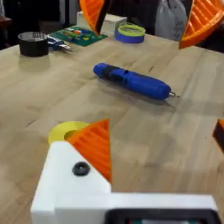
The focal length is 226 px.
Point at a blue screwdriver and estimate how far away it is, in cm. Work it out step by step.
Location: (131, 81)
Edges: (93, 68), (173, 95)
Size in pixels = sqrt((173 - 93)**2 + (95 - 68)**2) = 84 px
Physical size ~ 21.8 cm
Depth = focal length * physical size / size in pixels = 226 * 21.8 / 84 = 58.7 cm
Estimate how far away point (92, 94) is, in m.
0.540
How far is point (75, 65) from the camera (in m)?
0.656
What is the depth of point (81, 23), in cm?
98.5
